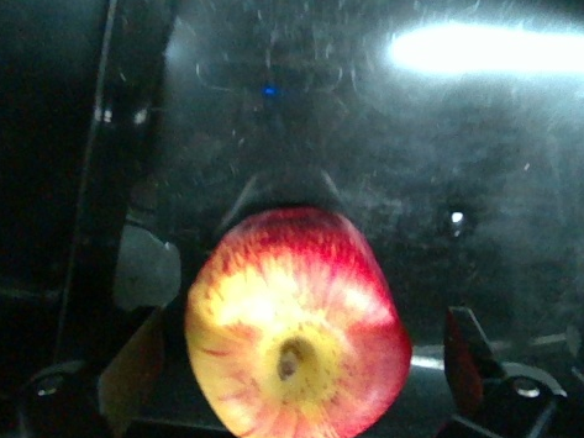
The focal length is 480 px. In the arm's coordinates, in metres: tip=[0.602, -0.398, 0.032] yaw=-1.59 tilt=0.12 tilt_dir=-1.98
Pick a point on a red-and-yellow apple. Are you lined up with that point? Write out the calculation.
Red-and-yellow apple: pixel (299, 327)
Where the gripper would land: (303, 334)
Error right in the image ~ -0.002 m
Error up in the image ~ 0.019 m
Image right, in the arm's axes = (cos(yaw), sin(yaw)) = (cos(-1.59), sin(-1.59)) = (-0.019, -1.000)
Image up, in the arm's axes = (-sin(yaw), cos(yaw)) = (1.000, -0.019)
Move = error right * image right + error up * image up = -0.002 * (-0.019, -1.000) + 0.019 * (1.000, -0.019) = (0.019, 0.002) m
Target = tip + move = (0.602, -0.398) + (0.019, 0.002) = (0.621, -0.396) m
Length of the move = sqrt(0.019**2 + 0.002**2) = 0.019 m
Lined up (within 0.02 m)? 0.019 < 0.02, so yes
